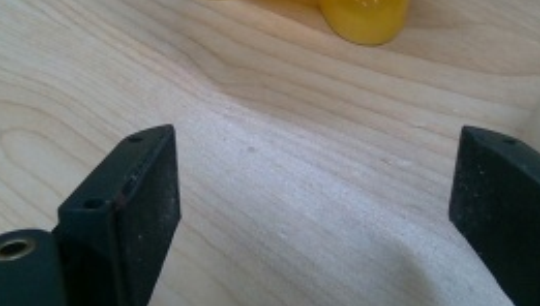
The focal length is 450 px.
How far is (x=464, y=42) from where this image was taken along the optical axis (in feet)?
0.515

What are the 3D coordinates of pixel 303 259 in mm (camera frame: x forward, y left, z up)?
(121, -9, -28)

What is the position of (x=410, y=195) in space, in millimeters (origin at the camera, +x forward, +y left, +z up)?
(129, -40, -12)

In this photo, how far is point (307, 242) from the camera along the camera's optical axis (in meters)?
0.123

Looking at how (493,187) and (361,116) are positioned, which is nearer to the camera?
(493,187)

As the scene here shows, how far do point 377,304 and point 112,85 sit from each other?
0.109 metres

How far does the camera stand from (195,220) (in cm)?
12.8

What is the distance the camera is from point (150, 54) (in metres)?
0.160

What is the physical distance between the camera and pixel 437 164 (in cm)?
13.3

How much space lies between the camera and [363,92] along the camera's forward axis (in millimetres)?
148

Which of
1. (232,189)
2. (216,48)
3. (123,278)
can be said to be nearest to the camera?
(123,278)

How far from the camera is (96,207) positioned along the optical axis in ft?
0.220

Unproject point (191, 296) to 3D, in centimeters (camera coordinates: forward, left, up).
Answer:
(11.8, 2.0, -3.7)

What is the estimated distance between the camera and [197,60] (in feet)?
0.518

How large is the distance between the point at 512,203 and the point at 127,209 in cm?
6.5

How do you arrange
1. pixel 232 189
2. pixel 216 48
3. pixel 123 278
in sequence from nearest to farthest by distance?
pixel 123 278 → pixel 232 189 → pixel 216 48

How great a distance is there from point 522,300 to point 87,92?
0.138 metres

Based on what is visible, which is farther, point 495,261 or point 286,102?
point 286,102

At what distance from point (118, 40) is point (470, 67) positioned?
12.5 centimetres

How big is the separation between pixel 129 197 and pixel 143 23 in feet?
0.376

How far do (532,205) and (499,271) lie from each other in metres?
0.016

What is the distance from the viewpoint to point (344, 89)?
148mm

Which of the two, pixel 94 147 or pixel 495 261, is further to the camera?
pixel 94 147
